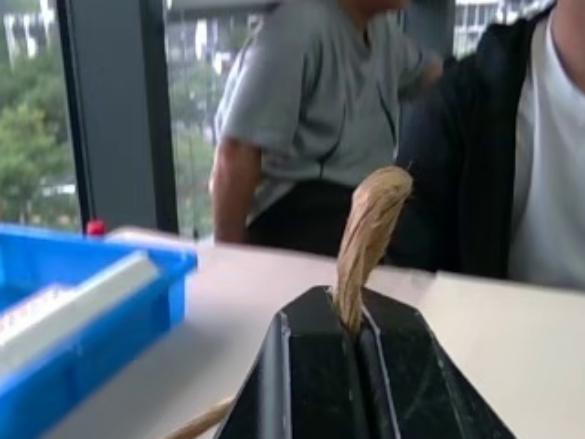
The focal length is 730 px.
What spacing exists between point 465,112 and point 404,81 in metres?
0.685

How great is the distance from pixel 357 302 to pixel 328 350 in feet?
0.036

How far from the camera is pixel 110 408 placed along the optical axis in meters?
0.485

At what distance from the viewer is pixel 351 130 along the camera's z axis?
1.433 metres

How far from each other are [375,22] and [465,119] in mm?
665

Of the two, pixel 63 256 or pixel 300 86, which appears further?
pixel 300 86

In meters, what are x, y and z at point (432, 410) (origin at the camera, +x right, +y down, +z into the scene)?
(0.013, 0.018, 0.067)

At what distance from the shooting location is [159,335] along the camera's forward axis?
1.890 ft

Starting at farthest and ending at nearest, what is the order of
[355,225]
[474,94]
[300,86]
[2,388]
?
[300,86]
[474,94]
[2,388]
[355,225]

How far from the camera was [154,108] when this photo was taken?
1.291 meters

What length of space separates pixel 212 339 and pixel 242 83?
834mm

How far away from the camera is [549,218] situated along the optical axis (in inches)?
34.27

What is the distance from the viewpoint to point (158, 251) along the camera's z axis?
1.972 feet

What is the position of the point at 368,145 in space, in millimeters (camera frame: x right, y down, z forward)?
(147, -145, 1463)

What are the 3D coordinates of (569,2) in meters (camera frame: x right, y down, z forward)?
(0.308, -0.242, 0.836)

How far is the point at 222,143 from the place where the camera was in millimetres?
1362

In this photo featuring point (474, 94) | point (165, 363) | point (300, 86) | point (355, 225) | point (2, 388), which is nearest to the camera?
point (355, 225)

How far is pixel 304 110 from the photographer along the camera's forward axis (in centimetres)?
138.2

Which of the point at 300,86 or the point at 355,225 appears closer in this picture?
the point at 355,225

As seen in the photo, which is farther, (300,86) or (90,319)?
(300,86)

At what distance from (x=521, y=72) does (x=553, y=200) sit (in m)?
0.155

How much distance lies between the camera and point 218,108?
1365 millimetres
